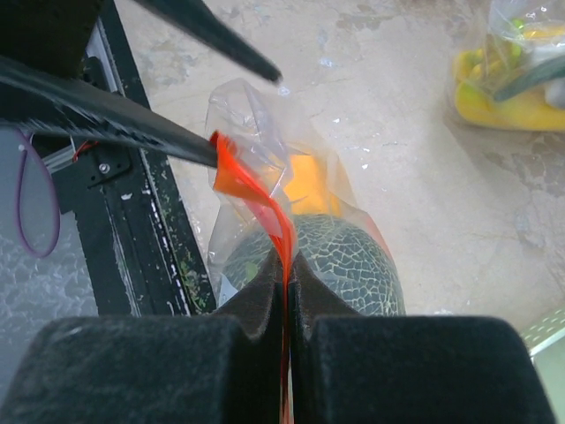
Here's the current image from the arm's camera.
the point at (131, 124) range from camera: 0.11 metres
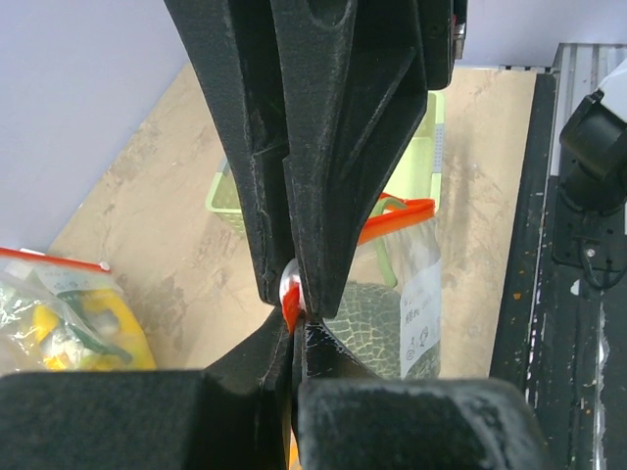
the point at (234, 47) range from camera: 0.08 metres
